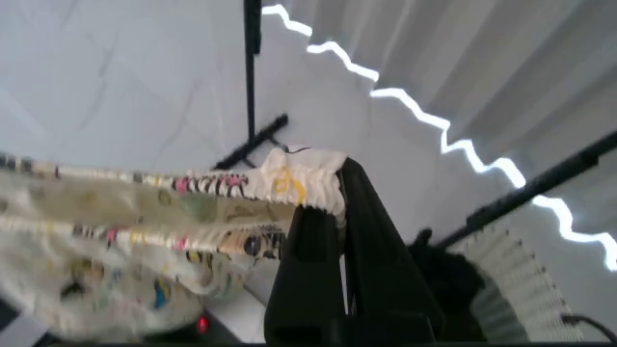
Range to the spot at 153,51? In meters, please. Answer in a sentence. In camera coordinates, the spot at 153,51 has a depth of 1.39m.
The spot at 214,118 is how far from the spot at 578,66? In meters, please. Answer in a sentence. The straight-line distance between the spot at 578,66 and the spot at 214,118 is 1.25m.
What's the distance to the spot at 510,174 from the camera position? In meters, please. Answer in a sentence. Along the camera's viewing axis, the spot at 510,174 is 1.31m out.
Say the depth of the spot at 214,118. In meters, please. Answer in a sentence. As far as I can tell, the spot at 214,118 is 1.27m from the camera.
how far apart the spot at 437,86 and the spot at 348,73
In meters, please. Answer in a sentence. The distance of the spot at 437,86 from the spot at 348,73 is about 0.41m.
Tell me the distance from the camera to the spot at 578,66. In meters, please. Answer in a sentence. The range from the camera to the spot at 578,66 is 0.92m.
